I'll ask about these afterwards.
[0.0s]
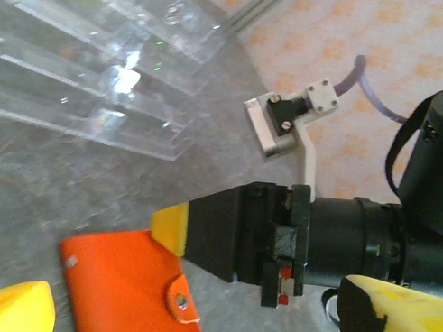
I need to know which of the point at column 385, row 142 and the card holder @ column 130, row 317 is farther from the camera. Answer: the point at column 385, row 142
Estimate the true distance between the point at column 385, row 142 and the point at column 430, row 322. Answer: ~71.9 centimetres
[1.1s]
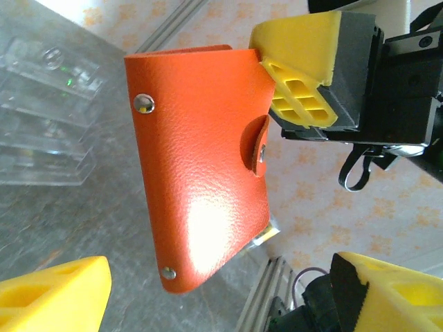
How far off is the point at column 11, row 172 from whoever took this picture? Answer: ~25.0 centimetres
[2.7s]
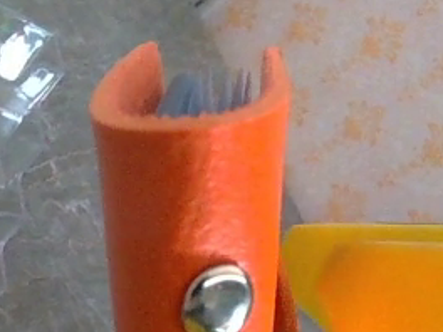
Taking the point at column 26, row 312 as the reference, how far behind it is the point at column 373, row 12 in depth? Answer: ~43.8 centimetres
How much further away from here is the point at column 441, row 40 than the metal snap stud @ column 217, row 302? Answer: ~66.8 centimetres
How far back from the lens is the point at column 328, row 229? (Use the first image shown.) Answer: ~21.3 centimetres
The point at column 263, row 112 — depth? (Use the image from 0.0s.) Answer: ~23.2 centimetres
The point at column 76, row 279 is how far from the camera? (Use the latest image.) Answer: ~37.2 centimetres
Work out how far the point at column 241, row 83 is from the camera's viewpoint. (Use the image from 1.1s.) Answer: ~11.7 centimetres
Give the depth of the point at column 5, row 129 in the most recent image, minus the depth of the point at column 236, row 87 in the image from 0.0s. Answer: -34.1 centimetres
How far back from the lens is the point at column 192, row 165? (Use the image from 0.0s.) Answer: ~37.6 centimetres
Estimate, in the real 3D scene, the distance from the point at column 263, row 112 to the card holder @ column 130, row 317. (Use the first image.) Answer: ~14.7 centimetres
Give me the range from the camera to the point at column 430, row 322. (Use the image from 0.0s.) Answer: ~7.2 centimetres
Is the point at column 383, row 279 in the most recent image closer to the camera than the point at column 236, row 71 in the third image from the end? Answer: yes
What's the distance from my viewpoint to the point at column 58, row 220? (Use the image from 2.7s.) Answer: ~38.9 centimetres
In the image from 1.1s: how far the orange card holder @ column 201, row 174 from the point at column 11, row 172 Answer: ~23.0 centimetres
